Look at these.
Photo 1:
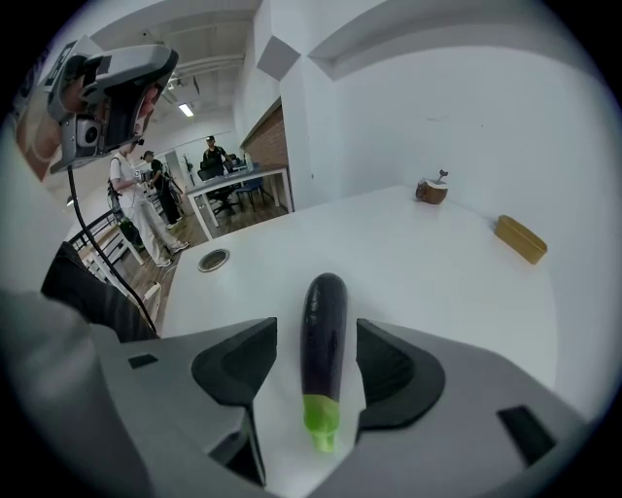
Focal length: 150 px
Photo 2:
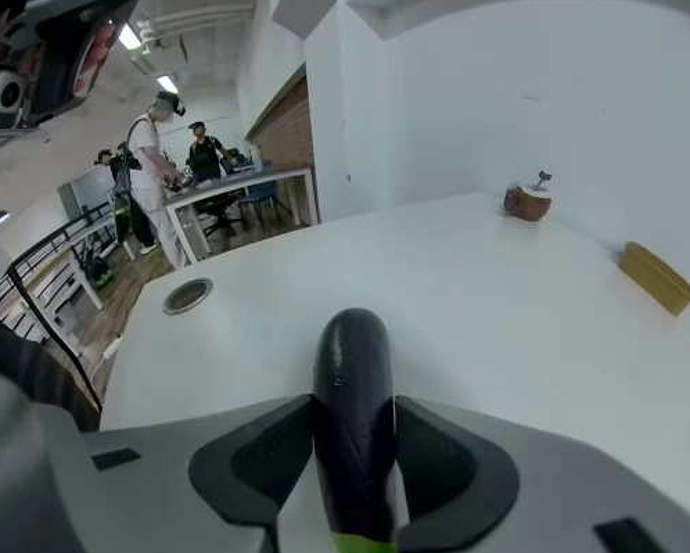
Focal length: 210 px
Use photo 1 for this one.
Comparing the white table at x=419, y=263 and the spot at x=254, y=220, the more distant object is the spot at x=254, y=220.
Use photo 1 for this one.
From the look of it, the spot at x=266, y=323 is 85mm from the camera.
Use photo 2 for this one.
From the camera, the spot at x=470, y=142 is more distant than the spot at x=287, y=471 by 455mm.
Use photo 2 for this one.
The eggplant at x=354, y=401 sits 95mm from the camera.
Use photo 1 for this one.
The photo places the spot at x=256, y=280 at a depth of 209mm.
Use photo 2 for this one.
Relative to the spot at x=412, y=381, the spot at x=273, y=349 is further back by 30mm.
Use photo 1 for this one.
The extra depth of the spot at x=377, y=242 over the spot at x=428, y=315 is 122mm.
